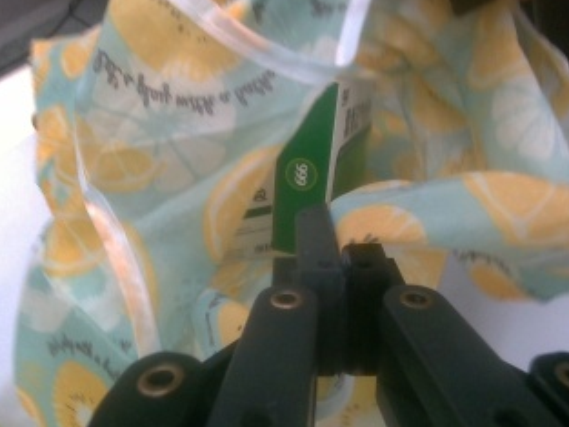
Measured from the camera, point (37, 206) is 30.6 centimetres away.
From the lens, point (320, 235) is about 9.6 centimetres away.
The distance from the camera to point (177, 124) is 16.4 centimetres.
The distance from the camera to point (40, 24) is 145.4 centimetres.
distance from point (28, 231) to point (280, 59) is roughly 25.0 centimetres
Checking point (408, 366) against point (280, 59), the one with less depth is point (408, 366).
The camera sees point (28, 231) at a depth of 29.5 centimetres.
